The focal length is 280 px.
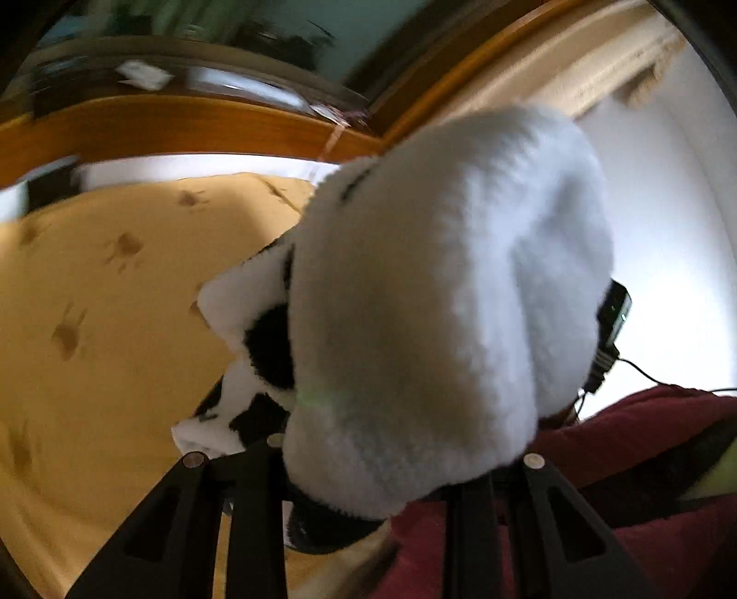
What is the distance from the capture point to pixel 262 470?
70mm

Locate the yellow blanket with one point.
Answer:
(92, 323)

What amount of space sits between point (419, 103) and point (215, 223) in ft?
2.033

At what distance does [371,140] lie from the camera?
662 mm

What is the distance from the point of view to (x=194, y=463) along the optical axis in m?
0.068

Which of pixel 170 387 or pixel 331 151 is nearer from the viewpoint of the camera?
pixel 170 387

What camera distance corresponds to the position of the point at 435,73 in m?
0.561

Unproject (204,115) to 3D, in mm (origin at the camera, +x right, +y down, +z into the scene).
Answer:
(-267, -326, 330)

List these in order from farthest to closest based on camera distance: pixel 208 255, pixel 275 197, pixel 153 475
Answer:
1. pixel 275 197
2. pixel 208 255
3. pixel 153 475

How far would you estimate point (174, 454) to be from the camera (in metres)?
0.240

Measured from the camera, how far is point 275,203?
21.95 inches

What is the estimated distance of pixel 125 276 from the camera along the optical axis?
0.286 metres

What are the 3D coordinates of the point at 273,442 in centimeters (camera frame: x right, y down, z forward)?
(-3.0, 4.3, 8.4)

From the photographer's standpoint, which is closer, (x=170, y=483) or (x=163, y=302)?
(x=170, y=483)

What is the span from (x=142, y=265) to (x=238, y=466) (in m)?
0.387

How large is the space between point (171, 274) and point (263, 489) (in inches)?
15.41

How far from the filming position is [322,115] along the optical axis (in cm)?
52.7

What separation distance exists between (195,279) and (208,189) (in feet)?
0.700
